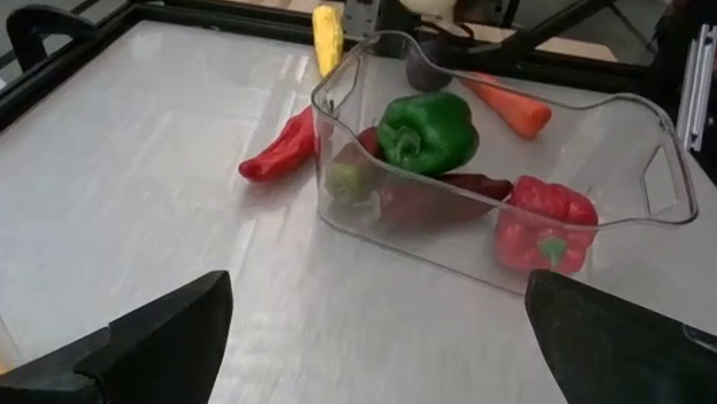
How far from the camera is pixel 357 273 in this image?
333 millimetres

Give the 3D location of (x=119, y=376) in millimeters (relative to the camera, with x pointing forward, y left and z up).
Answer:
(61, 35, -25)

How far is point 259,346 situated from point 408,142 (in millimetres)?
193

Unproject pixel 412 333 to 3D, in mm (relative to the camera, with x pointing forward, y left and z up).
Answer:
(301, -37, -91)

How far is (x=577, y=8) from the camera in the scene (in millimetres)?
556

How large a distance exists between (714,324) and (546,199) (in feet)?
0.560

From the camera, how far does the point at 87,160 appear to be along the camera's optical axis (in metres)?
0.384

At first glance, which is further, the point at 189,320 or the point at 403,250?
the point at 403,250

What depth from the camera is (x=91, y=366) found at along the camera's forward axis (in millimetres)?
59

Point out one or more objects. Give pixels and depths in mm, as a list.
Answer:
- chili (278, 150): 383 mm

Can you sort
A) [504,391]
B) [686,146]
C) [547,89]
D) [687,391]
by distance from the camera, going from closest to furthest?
[687,391] → [504,391] → [686,146] → [547,89]

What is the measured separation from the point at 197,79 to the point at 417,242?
0.335 meters

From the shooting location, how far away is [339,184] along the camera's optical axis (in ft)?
1.092

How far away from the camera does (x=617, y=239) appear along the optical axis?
1.317 ft

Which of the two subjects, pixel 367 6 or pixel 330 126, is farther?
pixel 367 6

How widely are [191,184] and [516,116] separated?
0.357 m

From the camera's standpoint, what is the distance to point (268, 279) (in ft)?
1.043

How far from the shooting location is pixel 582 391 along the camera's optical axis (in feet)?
0.285
